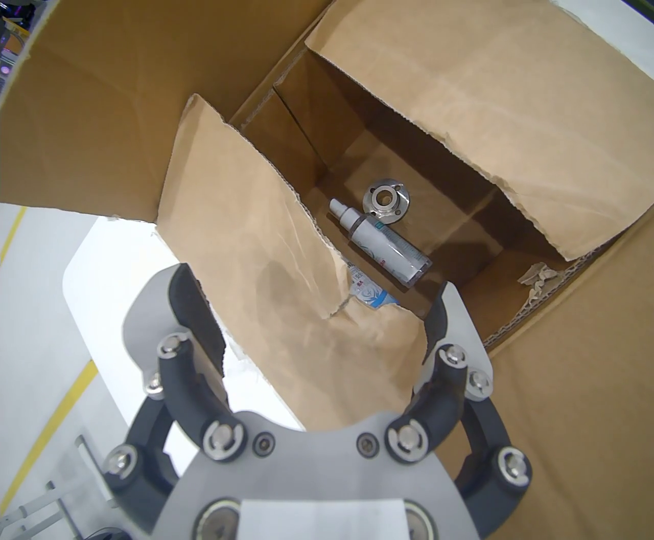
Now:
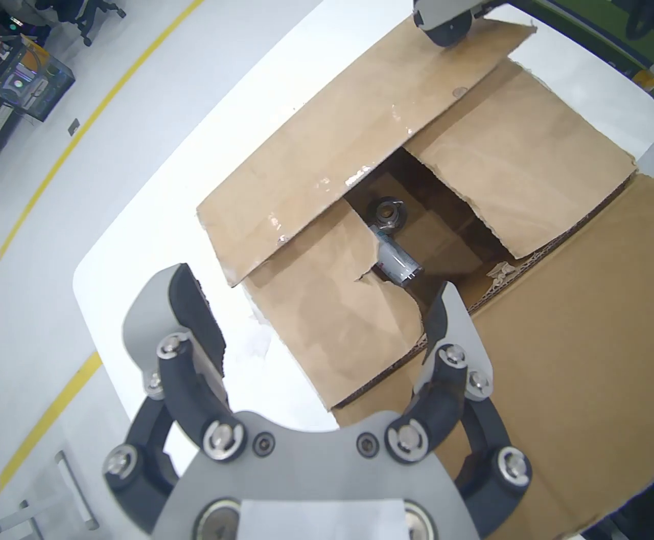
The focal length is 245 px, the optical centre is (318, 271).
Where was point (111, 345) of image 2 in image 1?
[101, 350]
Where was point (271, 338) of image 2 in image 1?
hidden
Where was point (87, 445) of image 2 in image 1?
[104, 430]
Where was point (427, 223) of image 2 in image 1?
[436, 209]
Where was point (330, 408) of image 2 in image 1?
hidden
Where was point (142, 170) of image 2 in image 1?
hidden
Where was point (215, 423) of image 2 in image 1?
on the gripper
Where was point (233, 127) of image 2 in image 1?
hidden
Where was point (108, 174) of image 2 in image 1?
hidden
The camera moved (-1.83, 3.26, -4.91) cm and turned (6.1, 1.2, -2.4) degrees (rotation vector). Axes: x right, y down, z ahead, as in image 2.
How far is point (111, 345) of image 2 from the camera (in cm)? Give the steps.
Match in image 1: (101, 350)
Lens distortion: too large to triangulate
Depth by eye ≈ 46.9 cm
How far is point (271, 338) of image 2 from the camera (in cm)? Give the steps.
Match in image 1: hidden, so can't triangulate
Depth by eye ≈ 38.4 cm
